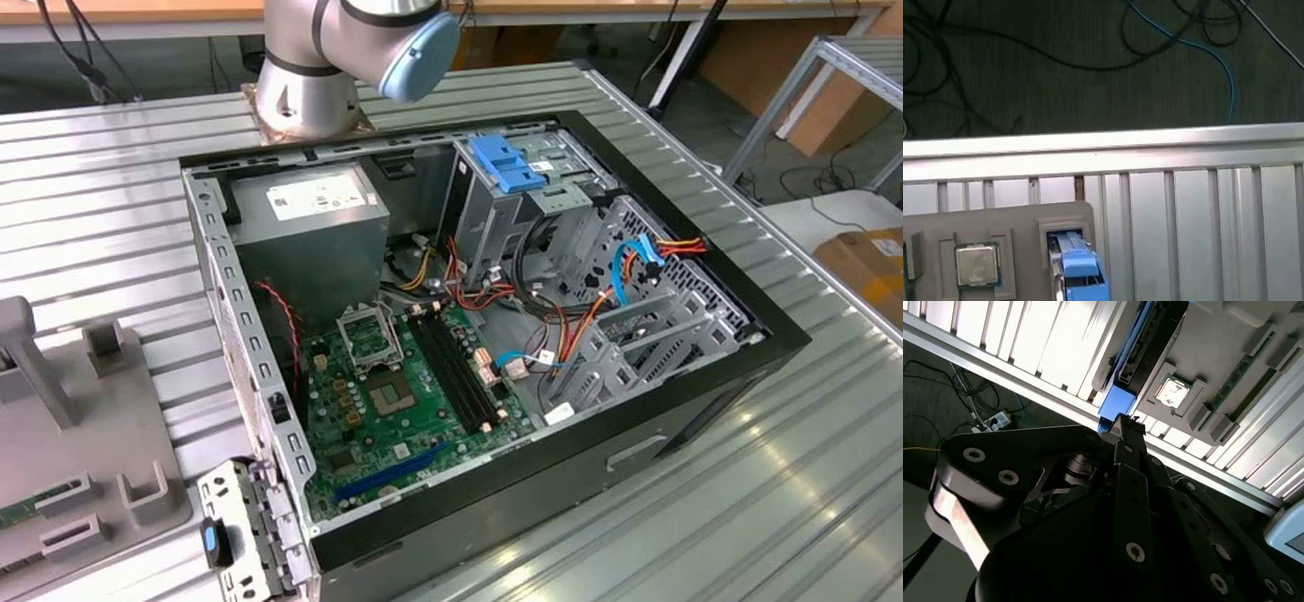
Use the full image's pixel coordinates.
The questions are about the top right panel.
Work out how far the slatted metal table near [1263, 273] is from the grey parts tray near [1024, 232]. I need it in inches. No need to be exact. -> 8
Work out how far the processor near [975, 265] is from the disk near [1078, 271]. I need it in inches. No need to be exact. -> 6
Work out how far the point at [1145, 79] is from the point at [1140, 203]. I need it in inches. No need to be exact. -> 36
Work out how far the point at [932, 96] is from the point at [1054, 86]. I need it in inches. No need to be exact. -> 14
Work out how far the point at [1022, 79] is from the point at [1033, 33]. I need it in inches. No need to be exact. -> 5
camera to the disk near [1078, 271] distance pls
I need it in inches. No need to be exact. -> 8
